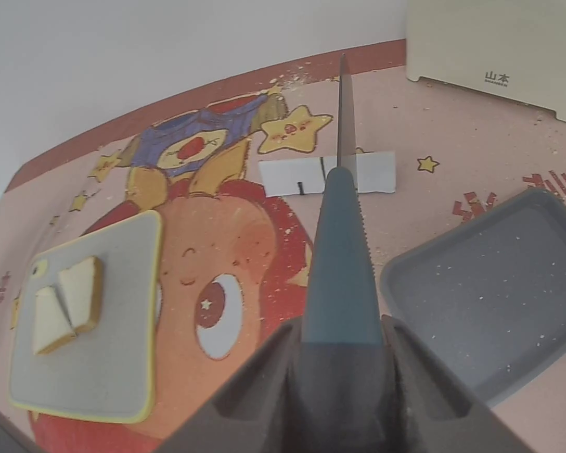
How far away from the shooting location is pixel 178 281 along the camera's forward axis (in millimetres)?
234

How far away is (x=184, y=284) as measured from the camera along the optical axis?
0.757 ft

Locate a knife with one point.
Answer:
[343, 272]

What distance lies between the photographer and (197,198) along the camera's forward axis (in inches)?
11.08

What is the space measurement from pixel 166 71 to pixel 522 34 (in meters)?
0.511

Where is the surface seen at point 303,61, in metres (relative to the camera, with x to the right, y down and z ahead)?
(0.024, -0.258, 0.378)

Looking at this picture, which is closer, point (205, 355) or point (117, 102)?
point (205, 355)

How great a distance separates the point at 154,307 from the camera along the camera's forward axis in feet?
0.742

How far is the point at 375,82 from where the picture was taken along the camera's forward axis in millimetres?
298

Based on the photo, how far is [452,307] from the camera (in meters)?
0.149

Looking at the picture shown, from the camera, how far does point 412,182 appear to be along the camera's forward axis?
208mm

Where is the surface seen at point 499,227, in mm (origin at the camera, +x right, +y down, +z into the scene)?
(156, 6, 158)

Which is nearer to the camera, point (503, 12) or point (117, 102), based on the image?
point (503, 12)

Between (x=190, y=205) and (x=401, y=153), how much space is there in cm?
21.6

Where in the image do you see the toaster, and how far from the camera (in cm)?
(508, 28), 15.1 cm

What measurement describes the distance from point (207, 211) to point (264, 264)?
88mm

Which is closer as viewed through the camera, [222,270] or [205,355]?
[205,355]

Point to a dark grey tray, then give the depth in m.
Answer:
(501,292), 0.139 m

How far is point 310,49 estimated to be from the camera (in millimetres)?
372

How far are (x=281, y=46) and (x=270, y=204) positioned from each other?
289 mm
